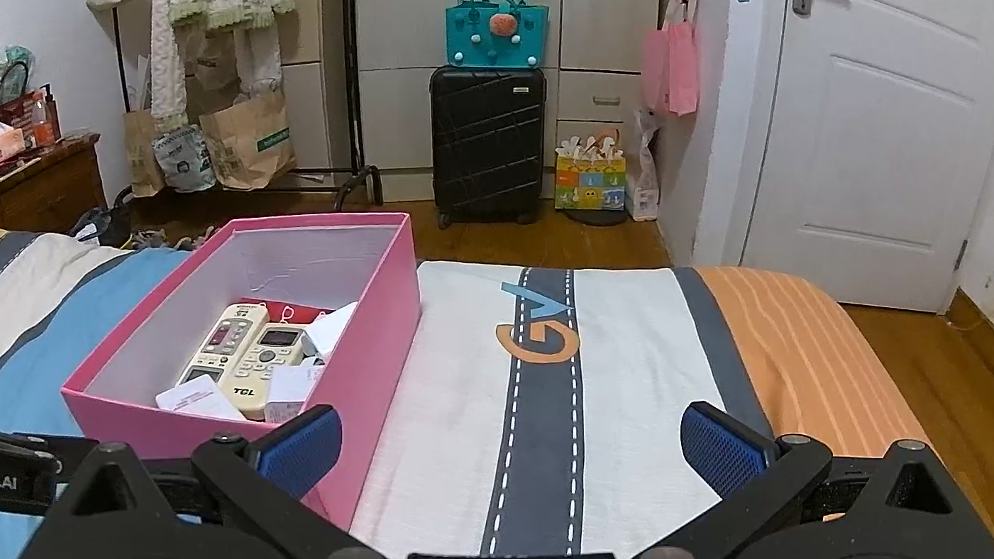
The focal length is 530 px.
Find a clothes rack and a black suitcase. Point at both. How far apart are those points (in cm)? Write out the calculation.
Clothes rack: at (360, 173), depth ≈ 172.0 cm
Black suitcase: at (486, 112), depth ≈ 159.6 cm
Gap in the image plane ≈ 46.2 cm
Depth gap = 172.0 - 159.6 = 12.4 cm
Straight-line distance = √(gap in the image plane² + depth gap²) = √(46.2² + 12.4²) = 47.8 cm
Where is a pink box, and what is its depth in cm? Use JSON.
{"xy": [324, 259], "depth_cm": 52.5}
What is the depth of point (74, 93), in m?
1.294
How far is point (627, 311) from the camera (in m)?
0.545
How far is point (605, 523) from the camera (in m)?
0.325
